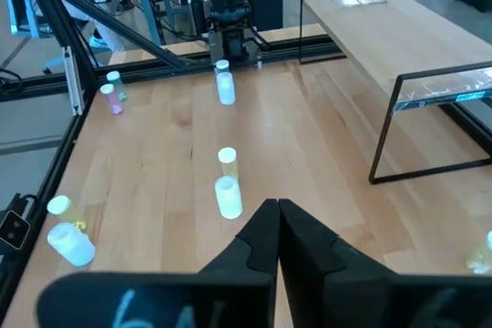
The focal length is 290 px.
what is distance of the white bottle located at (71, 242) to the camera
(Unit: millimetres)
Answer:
360
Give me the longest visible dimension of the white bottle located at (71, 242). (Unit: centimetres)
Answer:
6.7
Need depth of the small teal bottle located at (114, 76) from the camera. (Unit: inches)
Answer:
25.1
